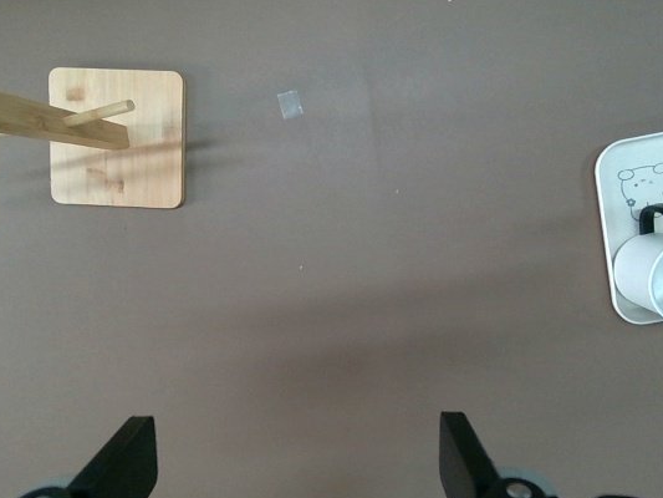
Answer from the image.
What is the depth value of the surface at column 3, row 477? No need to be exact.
64 centimetres
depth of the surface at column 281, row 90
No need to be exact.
56 centimetres
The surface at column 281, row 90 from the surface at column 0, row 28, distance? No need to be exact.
35 centimetres
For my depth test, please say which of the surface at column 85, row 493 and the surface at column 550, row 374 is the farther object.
The surface at column 550, row 374
